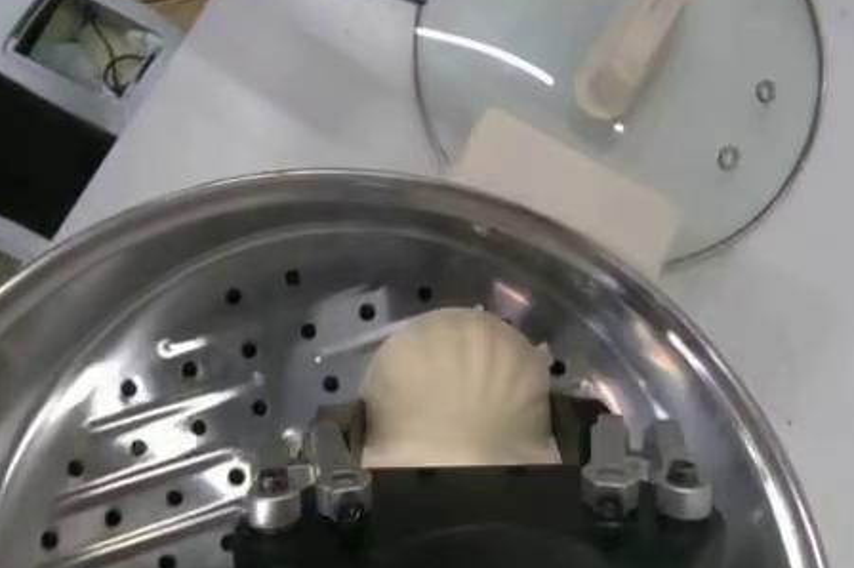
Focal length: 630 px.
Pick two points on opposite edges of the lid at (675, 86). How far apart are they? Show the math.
True span ≈ 28.3 cm
Edge pixels: (418, 86), (820, 86)
Apparent span = 820 - 418 = 402 px
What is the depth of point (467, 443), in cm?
21.7
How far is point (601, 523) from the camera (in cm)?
14.4
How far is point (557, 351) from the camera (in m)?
0.261
